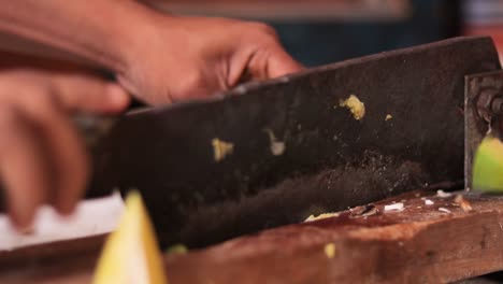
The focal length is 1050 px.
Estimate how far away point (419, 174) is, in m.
0.59
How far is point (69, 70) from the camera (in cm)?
47.2
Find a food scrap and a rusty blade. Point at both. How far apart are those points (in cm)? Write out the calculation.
Food scrap: at (321, 216), depth ≈ 55.4 cm
Rusty blade: at (306, 141), depth ≈ 54.2 cm
Gap across the image ≈ 4.1 cm
Depth gap = 55.4 − 54.2 = 1.2 cm
Total distance = √(gap across the image² + depth gap²) = √(4.1² + 1.2²) = 4.3 cm
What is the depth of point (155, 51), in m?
0.63
